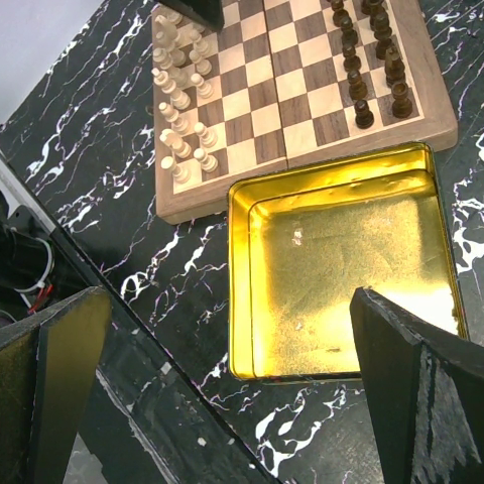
Are the gripper fingertips closer than 10 cm to the light tan pawn at 178,171? True or false? false
What's the sideways correction so the jaws line up with the gold tin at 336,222? (Unit: centimeters) 8.7 cm right
my fingertips and the board at 276,111: how far apart? (Unit: centimeters) approximately 31.2 cm
Given the gripper's current pointing direction, how far ahead of the fingertips is the gold tin? (Unit: centimeters) approximately 18.3 cm
